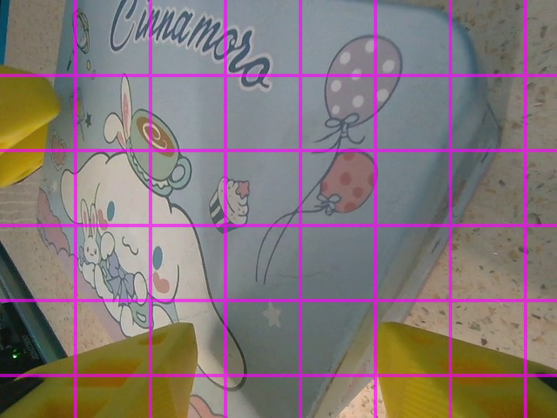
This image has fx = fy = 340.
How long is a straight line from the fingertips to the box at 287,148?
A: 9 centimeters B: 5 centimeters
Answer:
B
